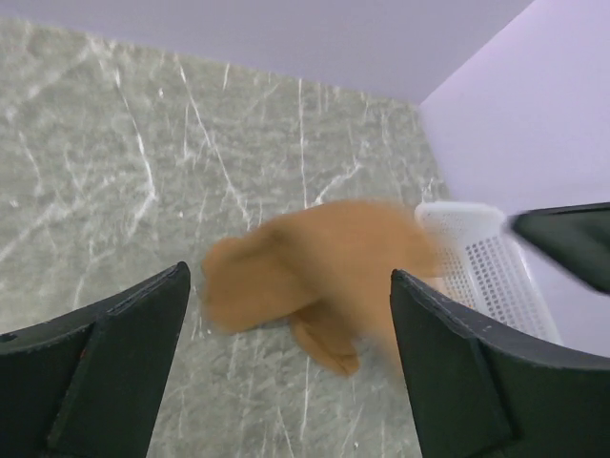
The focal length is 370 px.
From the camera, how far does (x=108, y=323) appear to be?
0.292 feet

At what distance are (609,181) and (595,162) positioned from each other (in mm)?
39

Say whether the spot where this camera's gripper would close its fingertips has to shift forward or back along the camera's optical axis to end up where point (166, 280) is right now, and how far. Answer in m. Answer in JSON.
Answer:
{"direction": "back", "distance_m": 0.023}

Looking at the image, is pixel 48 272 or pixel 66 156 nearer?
pixel 48 272

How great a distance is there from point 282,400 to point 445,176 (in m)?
0.624

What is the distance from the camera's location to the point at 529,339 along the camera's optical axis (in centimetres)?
8.3

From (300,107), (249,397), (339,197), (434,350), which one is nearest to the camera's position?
(434,350)

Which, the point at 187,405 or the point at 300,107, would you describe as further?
the point at 300,107

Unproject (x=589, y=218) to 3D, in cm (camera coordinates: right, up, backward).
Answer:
(17.5, 0.8, -22.6)

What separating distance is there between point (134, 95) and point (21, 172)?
0.613ft

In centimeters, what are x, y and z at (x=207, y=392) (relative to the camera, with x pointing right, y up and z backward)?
(-11.0, -18.3, -42.3)

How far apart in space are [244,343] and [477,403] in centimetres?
42.0

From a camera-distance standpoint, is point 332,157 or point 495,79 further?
point 495,79

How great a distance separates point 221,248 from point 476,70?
0.695 meters

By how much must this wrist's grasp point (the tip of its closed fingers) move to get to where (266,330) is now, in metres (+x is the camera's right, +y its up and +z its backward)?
(-0.043, -0.112, -0.339)

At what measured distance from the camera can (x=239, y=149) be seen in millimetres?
587

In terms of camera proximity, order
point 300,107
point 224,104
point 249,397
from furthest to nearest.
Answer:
point 300,107 → point 224,104 → point 249,397

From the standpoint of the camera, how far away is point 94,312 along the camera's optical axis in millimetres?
94

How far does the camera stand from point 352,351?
0.512 meters

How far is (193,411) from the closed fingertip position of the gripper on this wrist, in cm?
33.6

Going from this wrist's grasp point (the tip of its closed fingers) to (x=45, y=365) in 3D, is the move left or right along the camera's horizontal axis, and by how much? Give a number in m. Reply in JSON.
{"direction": "left", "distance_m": 0.042}

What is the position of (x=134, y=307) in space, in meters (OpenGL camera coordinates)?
(-0.047, -0.021, -0.103)

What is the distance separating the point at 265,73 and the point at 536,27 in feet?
1.706

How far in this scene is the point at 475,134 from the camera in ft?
2.647

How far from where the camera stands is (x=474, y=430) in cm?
7.7

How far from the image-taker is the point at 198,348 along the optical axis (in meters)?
0.437

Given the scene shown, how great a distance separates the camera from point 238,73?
65.2 cm
